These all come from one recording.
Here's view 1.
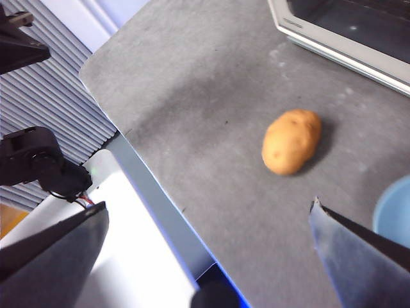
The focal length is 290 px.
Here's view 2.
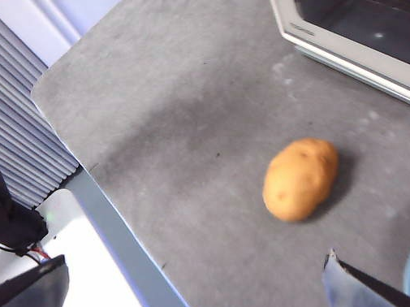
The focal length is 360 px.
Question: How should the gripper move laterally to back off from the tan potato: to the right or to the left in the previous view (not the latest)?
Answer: left

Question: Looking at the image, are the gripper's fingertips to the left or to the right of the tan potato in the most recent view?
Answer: left

